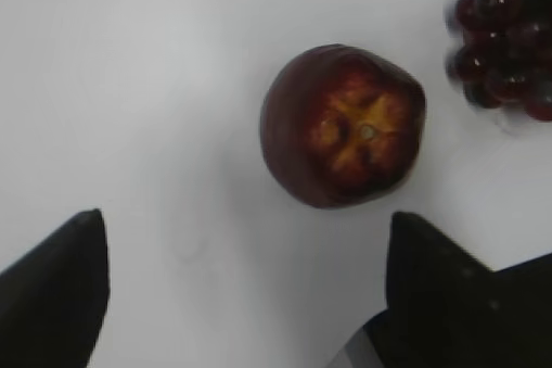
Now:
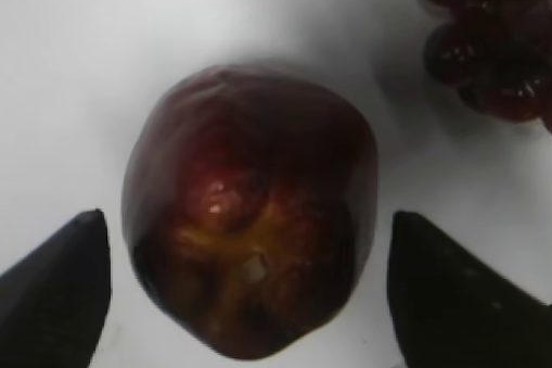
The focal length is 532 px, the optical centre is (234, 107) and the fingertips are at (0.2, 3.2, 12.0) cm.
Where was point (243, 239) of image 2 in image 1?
[363, 114]
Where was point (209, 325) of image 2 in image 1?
[337, 161]
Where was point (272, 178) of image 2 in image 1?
[386, 81]
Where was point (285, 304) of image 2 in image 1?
[384, 152]
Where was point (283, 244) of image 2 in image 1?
[387, 118]
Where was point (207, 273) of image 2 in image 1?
[344, 126]
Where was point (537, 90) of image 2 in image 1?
[524, 79]
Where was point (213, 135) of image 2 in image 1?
[350, 58]
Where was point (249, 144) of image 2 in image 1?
[372, 64]
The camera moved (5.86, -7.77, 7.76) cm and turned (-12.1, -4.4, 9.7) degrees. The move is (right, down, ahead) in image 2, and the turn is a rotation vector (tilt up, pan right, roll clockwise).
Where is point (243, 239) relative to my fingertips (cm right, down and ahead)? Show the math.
Same point in image 1: (363, 114)
Lens distortion: small
Corrected for the turn = (363, 114) rotated by (12.1, 4.4, -9.7) degrees = (400, -27)
Disparity in y = -27 - 239 = -266 px
Pixels from centre = -27 - 107 = -134 px
Depth = (focal length * move down - pixels from centre * move ahead) / disparity = (532 * (-7.77) - (-134) * 7.76) / (-266) = (-4133.64 - (-1039.84)) / (-266) = -3093.8 / (-266) = 11.6 cm
Right of the camera = (x - centre x) * depth / focal length = (243 - 234) * 11.6 / 532 = 0.2 cm
Down from the camera = (y - centre y) * depth / focal length = (239 - 107) * 11.6 / 532 = 2.9 cm
Offset = (right, down, depth) - fingertips = (0.2, 2.9, 11.6) - (0.2, 3.2, 12.0) = (0.0, -0.3, -0.4) cm
Between the fingers? yes
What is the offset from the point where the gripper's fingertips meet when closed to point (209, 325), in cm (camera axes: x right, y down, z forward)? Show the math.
Same point in image 1: (337, 161)
Lens distortion: small
Corrected for the turn = (337, 161) rotated by (12.1, 4.4, -9.7) degrees = (379, 27)
Disparity in y = 27 - 325 = -298 px
Pixels from centre = 27 - 107 = -80 px
Depth = (focal length * move down - pixels from centre * move ahead) / disparity = (532 * (-7.77) - (-80) * 7.76) / (-298) = (-4133.64 - (-620.8)) / (-298) = -3512.84 / (-298) = 11.8 cm
Right of the camera = (x - centre x) * depth / focal length = (209 - 234) * 11.8 / 532 = -0.6 cm
Down from the camera = (y - centre y) * depth / focal length = (325 - 107) * 11.8 / 532 = 4.8 cm
Offset = (right, down, depth) - fingertips = (-0.6, 4.8, 11.8) - (0.2, 3.2, 12.0) = (-0.8, 1.6, -0.2) cm
Between the fingers? maybe
